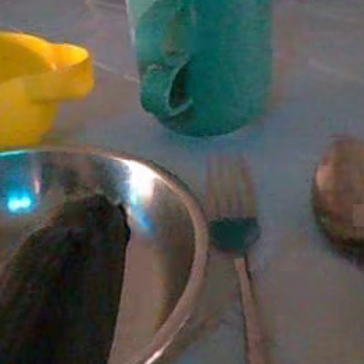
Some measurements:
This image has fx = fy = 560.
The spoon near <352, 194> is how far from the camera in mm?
approximately 244 mm
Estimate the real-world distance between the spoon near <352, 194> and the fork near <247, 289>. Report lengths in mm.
approximately 66 mm
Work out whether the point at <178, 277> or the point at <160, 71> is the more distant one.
the point at <160, 71>
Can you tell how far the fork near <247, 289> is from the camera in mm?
approximately 219 mm
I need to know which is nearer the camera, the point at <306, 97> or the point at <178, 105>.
the point at <178, 105>
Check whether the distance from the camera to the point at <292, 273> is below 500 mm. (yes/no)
yes
